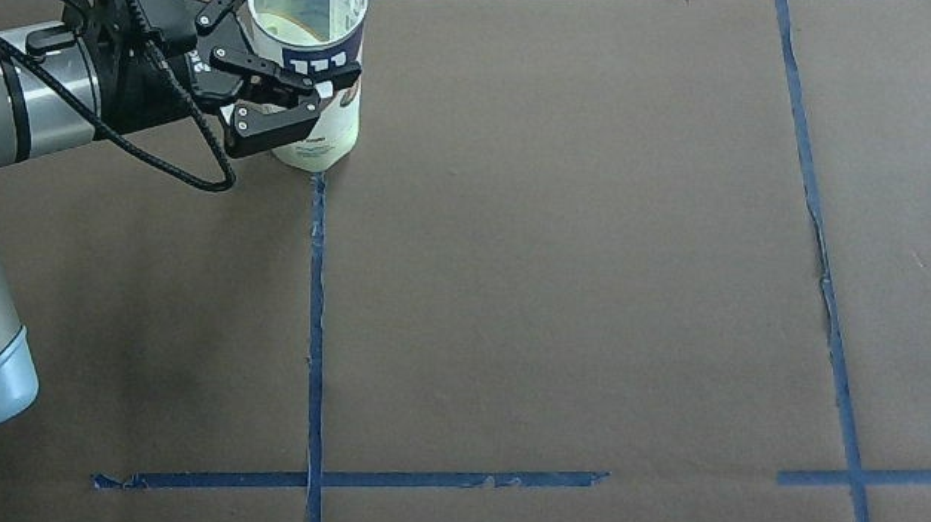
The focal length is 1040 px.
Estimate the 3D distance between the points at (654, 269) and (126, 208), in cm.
41.9
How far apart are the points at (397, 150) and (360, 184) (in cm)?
4.4
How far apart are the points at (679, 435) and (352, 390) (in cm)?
24.3
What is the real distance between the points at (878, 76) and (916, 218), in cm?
12.3
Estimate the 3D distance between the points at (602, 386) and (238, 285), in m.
0.287
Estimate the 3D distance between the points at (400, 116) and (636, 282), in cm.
22.8
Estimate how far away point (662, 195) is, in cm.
83.5
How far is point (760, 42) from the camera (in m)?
0.887
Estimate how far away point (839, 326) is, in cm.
79.6
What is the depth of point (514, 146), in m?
0.851
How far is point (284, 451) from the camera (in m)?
0.761
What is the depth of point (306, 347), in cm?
78.9
